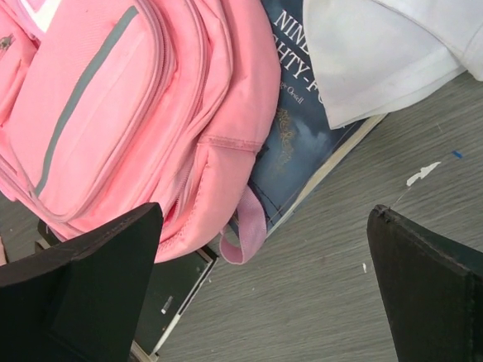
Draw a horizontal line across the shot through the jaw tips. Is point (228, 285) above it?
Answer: no
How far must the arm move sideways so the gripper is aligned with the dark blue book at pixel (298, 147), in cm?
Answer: 3 centimeters right
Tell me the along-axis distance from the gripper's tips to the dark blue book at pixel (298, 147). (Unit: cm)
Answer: 11 centimeters
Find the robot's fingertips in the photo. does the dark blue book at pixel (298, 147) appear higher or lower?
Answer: higher
